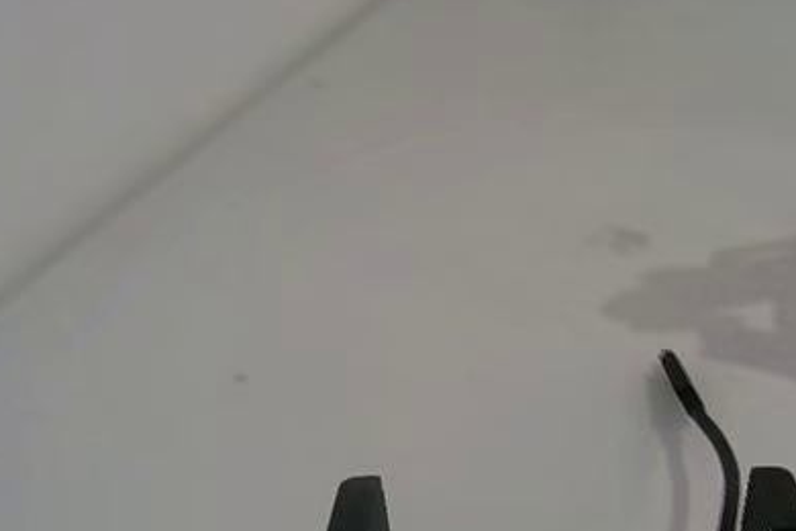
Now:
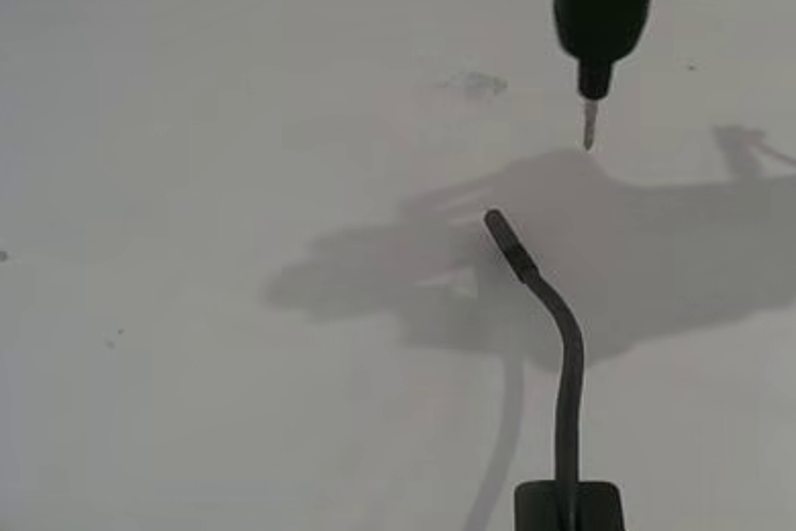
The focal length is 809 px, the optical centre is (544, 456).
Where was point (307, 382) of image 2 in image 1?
[507, 493]
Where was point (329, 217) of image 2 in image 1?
[528, 355]
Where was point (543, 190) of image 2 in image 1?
[709, 335]
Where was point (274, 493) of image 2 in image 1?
out of view
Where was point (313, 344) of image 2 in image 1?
[513, 461]
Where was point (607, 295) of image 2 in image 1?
[763, 427]
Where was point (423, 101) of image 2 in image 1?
[607, 256]
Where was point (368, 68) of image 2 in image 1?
[561, 228]
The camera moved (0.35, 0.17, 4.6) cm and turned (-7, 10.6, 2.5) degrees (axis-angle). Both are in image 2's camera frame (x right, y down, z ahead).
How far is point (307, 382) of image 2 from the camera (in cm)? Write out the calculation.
Match in image 1: (507, 493)
Lens distortion: small
Without the rotation = (507, 493) rotated by (7, -10.6, -2.5) degrees = (353, 398)
Shift in x = 353 - 307 = 46 px
Pixels from centre = 353 - 544 = -191 px
Depth = (focal length · move right - pixels from centre · move ahead) / shift = (809 · 0.35 - (-191) · 4.6) / 46 = (283.15 - (-878.6)) / 46 = 1161.75 / 46 = 25.3 cm
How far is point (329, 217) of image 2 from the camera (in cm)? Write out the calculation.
Match in image 1: (528, 355)
Lens distortion: small
Without the rotation = (528, 355) rotated by (7, -10.6, -2.5) degrees = (367, 253)
Shift in x = 367 - 329 = 38 px
Pixels from centre = 367 - 544 = -177 px
Depth = (focal length · move right - pixels from centre · move ahead) / shift = (809 · 0.35 - (-177) · 4.6) / 38 = (283.15 - (-814.2)) / 38 = 1097.35 / 38 = 28.9 cm
